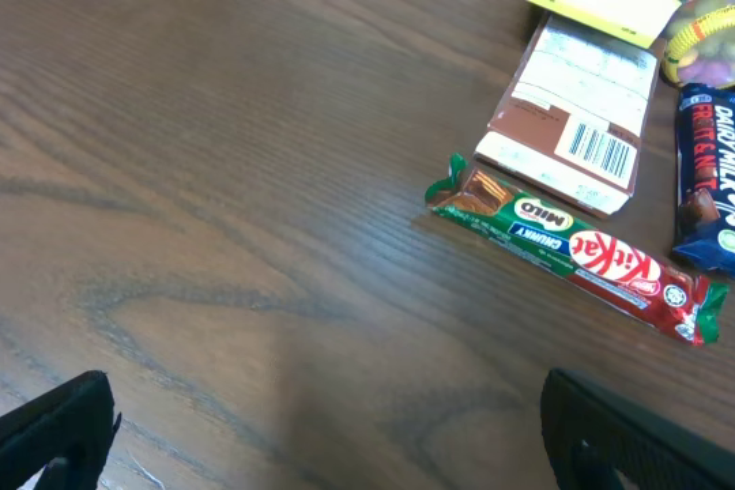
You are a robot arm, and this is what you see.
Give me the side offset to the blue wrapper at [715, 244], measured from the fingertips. right: 7.4 in
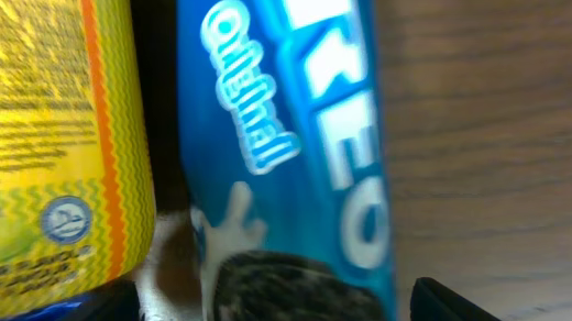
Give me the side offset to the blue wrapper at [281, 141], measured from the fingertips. right: 0.1 in
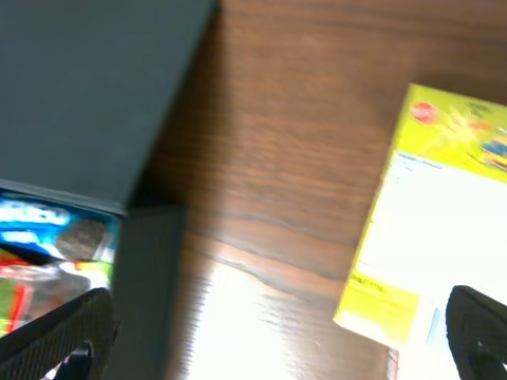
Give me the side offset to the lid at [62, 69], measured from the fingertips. left: 5.7 in
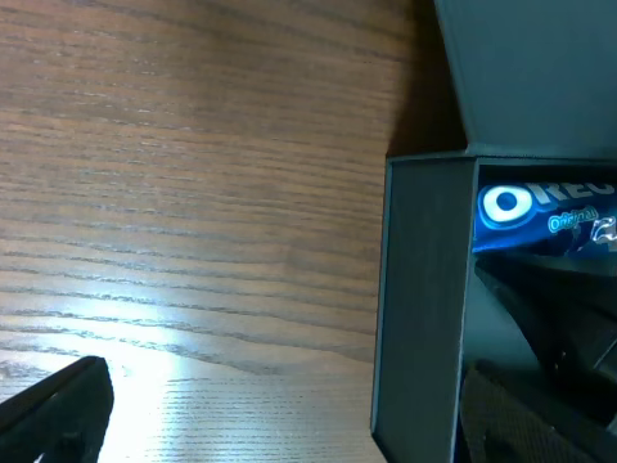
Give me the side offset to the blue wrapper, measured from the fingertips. right: 5.4 in
